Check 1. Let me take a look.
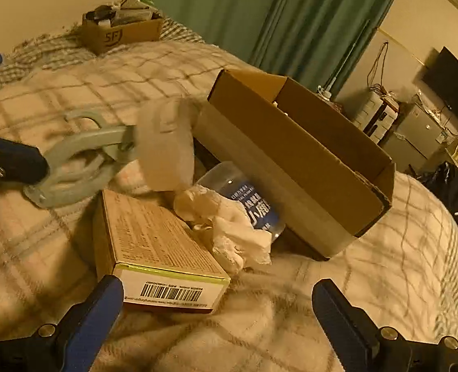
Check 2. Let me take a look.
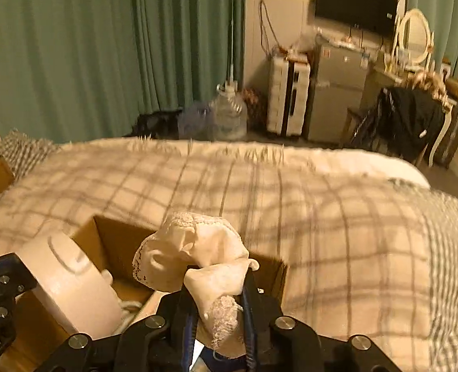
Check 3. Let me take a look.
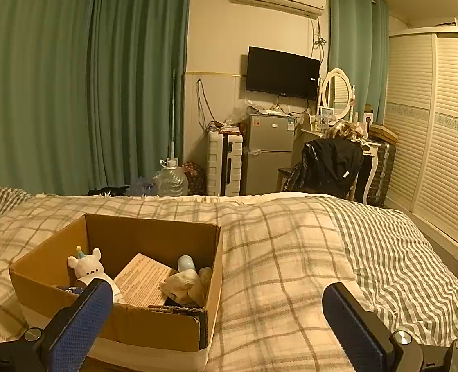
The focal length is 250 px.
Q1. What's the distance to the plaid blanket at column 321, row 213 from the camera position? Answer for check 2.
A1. Approximately 13.1 inches.

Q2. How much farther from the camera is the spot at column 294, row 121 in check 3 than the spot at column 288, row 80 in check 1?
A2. 67.5 inches.

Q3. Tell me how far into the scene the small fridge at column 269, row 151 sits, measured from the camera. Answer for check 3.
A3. Approximately 82.6 inches.

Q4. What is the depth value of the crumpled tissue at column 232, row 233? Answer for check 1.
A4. Approximately 7.1 inches.

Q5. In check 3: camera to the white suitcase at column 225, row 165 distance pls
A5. Approximately 80.3 inches.

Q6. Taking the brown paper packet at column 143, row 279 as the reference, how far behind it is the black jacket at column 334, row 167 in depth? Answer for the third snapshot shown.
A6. Approximately 42.3 inches.

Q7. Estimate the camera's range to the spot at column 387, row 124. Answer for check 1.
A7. Approximately 64.6 inches.

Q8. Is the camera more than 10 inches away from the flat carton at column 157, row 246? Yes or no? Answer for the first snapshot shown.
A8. No.

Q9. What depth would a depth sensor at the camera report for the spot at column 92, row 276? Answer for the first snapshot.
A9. Approximately 5.8 inches.

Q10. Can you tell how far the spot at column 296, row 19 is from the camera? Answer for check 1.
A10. Approximately 75.8 inches.

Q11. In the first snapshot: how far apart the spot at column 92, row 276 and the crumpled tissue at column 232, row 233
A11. Approximately 4.2 inches.

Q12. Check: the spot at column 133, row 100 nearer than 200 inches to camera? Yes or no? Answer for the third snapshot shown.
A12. Yes.

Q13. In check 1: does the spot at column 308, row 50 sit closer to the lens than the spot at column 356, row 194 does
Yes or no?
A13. No.

